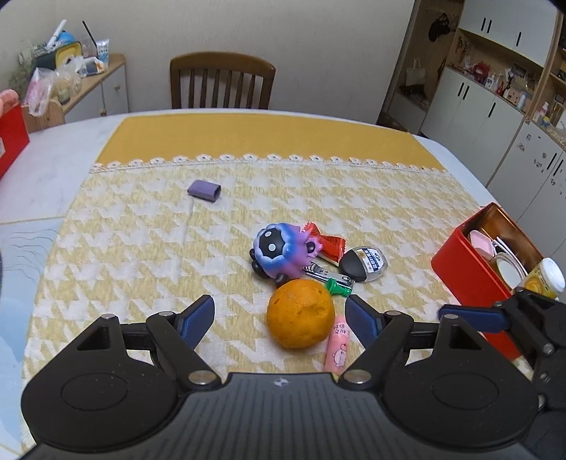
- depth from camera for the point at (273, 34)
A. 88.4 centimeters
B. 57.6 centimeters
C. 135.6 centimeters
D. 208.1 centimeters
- A
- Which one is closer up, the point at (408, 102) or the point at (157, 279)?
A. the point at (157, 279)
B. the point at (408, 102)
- A
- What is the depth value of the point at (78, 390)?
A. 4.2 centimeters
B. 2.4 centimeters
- A
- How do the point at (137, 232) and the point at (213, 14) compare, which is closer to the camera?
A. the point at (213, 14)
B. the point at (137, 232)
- B
